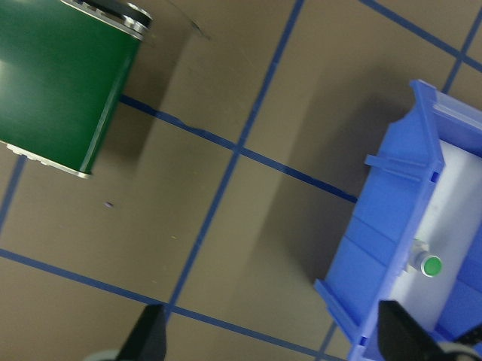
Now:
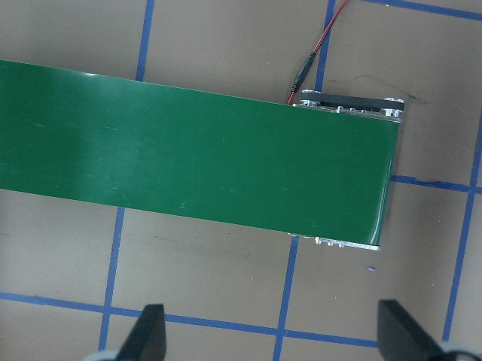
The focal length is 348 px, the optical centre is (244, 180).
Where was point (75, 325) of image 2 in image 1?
out of view
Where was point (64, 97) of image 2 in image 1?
out of view
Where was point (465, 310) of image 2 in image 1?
[203, 270]
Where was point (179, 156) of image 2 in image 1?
out of view
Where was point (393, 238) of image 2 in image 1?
[140, 179]
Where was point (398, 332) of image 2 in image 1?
on the gripper
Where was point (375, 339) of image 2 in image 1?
[100, 280]
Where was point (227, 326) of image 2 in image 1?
out of view
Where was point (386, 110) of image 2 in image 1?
[125, 19]
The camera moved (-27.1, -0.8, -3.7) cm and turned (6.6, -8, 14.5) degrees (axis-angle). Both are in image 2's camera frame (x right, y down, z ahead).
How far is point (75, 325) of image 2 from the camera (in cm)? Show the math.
In image 1: out of view, so can't triangulate
Depth by eye ≈ 48.4 cm
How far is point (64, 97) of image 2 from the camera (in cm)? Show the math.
In image 1: out of view, so can't triangulate
Depth by eye ≈ 40.5 cm
